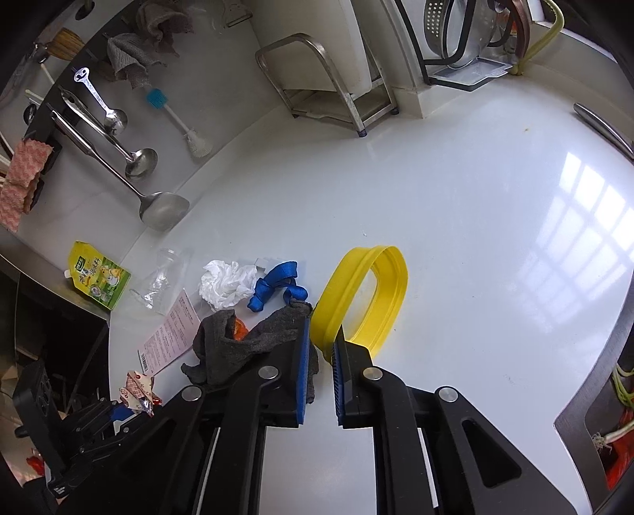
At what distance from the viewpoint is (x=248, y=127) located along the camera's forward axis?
414 millimetres

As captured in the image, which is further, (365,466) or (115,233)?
(115,233)

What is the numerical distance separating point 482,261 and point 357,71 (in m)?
0.234

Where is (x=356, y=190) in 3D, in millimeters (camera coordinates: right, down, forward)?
(41, -87, 254)

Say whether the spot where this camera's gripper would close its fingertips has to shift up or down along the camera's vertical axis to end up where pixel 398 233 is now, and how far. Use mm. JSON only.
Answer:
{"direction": "up", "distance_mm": 69}

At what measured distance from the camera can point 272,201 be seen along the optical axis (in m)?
0.314

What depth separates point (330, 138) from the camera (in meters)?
0.330

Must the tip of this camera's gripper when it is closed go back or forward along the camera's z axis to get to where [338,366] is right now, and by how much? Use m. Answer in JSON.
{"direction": "back", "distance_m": 0.046}

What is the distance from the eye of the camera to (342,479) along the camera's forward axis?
130mm

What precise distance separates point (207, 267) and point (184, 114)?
32.4cm

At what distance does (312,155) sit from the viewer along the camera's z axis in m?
0.327

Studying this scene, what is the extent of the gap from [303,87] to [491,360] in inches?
16.87

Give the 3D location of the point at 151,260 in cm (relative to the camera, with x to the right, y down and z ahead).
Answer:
(-35.9, -2.2, 43.4)

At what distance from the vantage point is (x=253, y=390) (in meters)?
0.066

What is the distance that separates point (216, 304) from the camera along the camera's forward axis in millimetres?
237

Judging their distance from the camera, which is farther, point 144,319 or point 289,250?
point 144,319

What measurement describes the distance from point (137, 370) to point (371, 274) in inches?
15.46

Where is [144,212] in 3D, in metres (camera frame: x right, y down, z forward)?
(-0.323, -0.107, 0.358)

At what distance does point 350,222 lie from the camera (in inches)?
9.32

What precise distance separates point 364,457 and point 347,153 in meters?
0.329

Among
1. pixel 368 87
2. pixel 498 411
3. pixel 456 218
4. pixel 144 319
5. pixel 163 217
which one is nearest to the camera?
pixel 498 411

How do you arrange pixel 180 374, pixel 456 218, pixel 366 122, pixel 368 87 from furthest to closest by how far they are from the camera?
pixel 366 122
pixel 180 374
pixel 368 87
pixel 456 218

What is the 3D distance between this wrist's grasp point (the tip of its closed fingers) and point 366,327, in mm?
42

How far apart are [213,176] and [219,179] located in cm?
1.9

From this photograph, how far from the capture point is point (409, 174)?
232 mm

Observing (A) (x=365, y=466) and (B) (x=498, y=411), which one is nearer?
(B) (x=498, y=411)

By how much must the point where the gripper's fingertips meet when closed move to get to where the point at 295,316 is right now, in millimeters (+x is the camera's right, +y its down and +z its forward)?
(-19, -1, 53)
